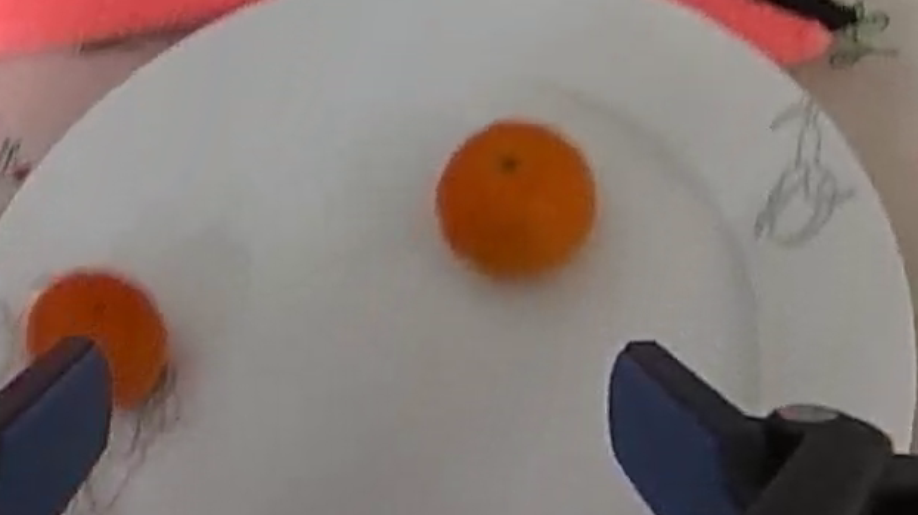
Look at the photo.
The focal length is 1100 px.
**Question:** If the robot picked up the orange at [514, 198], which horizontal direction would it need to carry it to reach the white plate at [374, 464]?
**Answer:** Left

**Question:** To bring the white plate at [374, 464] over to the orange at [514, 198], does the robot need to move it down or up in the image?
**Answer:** Up

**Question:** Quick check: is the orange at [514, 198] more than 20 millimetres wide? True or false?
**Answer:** True

